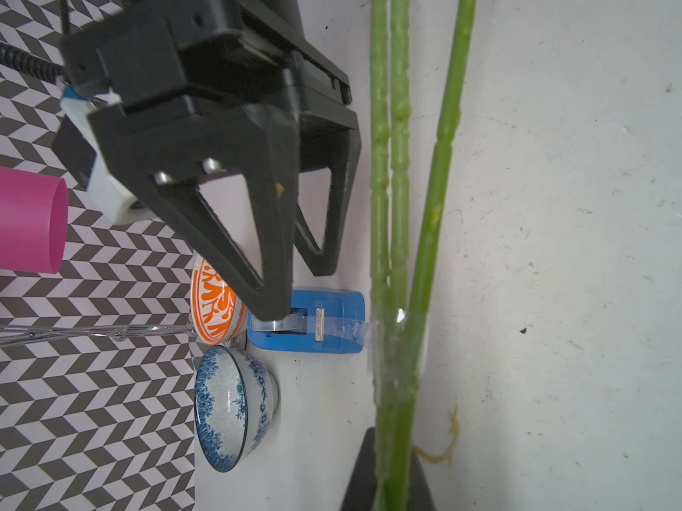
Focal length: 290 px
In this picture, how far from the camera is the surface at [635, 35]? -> 140mm
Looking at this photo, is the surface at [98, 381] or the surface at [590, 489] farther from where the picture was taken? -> the surface at [98, 381]
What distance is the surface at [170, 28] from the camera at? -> 92mm
